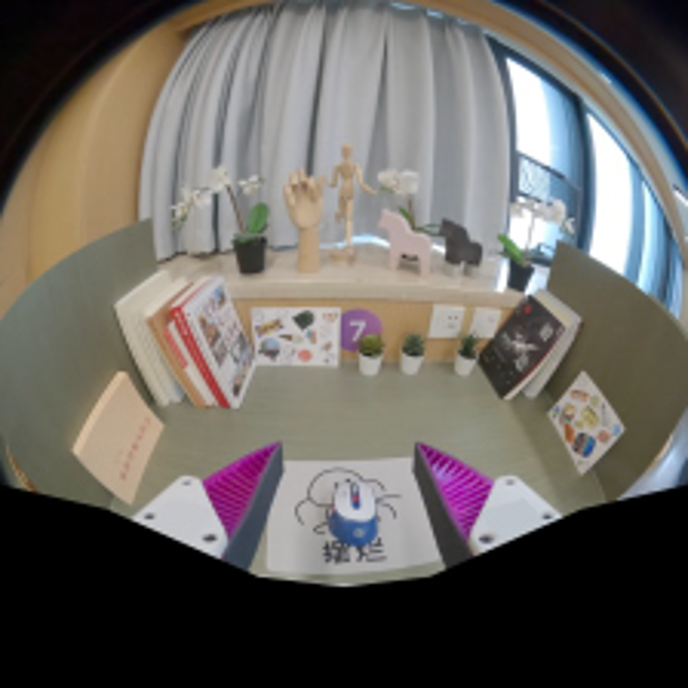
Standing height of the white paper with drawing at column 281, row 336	5.4 in
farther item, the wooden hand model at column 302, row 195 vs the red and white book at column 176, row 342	the wooden hand model
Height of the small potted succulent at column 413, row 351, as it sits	3.5 in
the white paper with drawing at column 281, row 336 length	8.2 in
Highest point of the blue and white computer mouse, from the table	1.9 in
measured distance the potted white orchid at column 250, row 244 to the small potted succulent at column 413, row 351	18.4 in
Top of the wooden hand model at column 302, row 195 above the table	16.8 in
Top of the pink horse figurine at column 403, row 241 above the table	13.8 in
